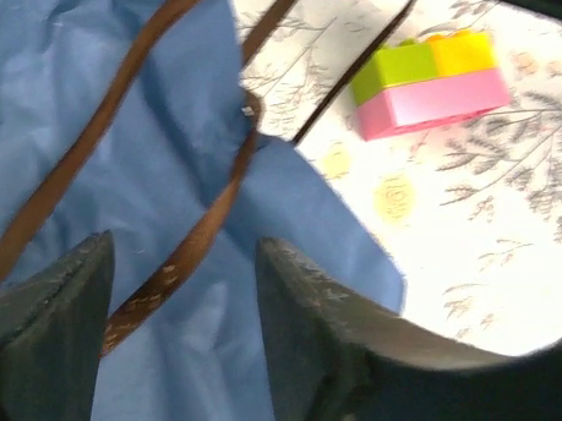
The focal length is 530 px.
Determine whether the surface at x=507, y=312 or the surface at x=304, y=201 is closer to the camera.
The surface at x=304, y=201

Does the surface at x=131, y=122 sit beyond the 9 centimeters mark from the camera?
Yep

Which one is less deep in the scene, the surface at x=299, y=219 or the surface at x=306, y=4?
The surface at x=299, y=219

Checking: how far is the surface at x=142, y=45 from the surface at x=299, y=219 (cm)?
Roughly 7.8 centimeters

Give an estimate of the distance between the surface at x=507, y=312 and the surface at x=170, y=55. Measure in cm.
Roughly 22.7 centimeters

